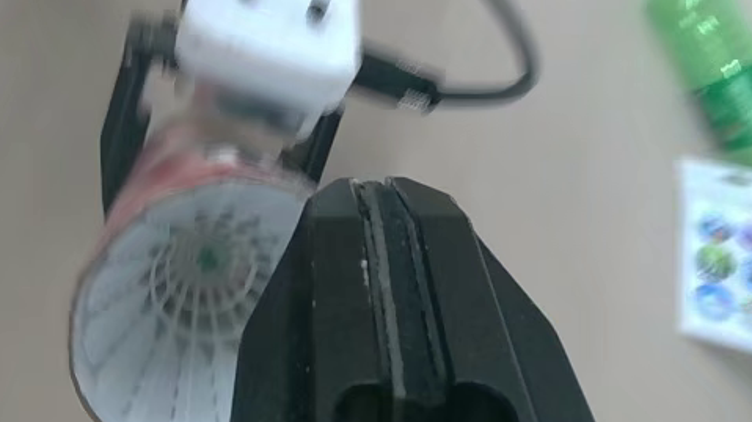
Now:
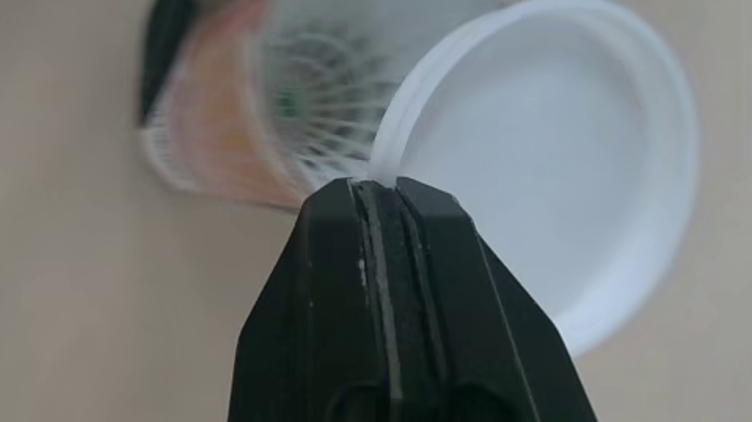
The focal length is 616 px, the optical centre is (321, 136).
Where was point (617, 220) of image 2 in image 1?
hidden
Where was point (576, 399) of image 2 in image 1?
on the gripper
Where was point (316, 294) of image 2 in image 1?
on the gripper
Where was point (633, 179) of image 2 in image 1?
hidden
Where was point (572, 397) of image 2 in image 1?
on the gripper
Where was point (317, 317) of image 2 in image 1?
on the gripper
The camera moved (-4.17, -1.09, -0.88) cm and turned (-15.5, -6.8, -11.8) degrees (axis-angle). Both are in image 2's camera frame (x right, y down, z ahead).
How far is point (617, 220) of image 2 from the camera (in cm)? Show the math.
Match in image 1: hidden, so can't triangulate
Depth by eye ~ 13.2 cm
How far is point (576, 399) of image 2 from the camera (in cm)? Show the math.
Match in image 1: it moves with the camera, so can't triangulate
Depth by eye ~ 6.0 cm
